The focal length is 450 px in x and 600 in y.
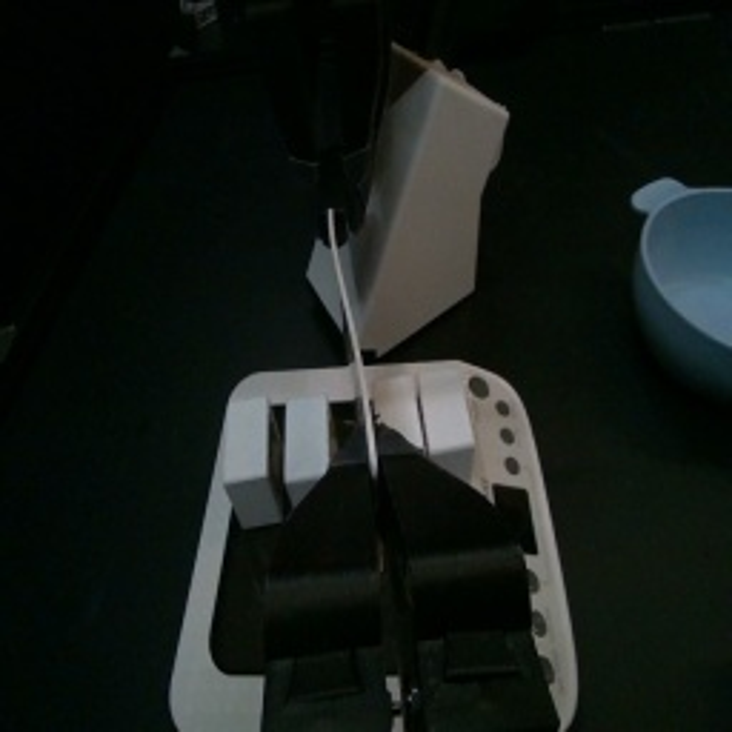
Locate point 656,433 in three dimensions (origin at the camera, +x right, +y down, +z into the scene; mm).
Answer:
(169, 28, 260)

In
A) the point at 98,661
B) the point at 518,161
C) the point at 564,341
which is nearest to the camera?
the point at 98,661

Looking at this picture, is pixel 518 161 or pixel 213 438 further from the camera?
pixel 518 161

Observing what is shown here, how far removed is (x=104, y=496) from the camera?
0.26m

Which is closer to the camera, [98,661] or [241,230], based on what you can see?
[98,661]

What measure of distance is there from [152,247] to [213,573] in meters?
0.25

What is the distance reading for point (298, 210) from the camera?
395mm

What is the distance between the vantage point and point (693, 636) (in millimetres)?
205

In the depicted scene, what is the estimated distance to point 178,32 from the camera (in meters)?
0.59

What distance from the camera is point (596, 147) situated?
41.8 cm

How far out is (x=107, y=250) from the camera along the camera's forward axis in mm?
391

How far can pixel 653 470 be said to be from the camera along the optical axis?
24.9 centimetres

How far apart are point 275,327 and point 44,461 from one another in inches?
6.26

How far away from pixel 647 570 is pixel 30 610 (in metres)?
0.32

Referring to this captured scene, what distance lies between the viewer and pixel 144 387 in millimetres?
304

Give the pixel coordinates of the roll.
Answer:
(444, 424)

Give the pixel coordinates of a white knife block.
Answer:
(433,187)

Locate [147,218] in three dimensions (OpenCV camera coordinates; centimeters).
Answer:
(-20.4, -10.5, 41.2)

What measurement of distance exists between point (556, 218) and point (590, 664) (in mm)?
262
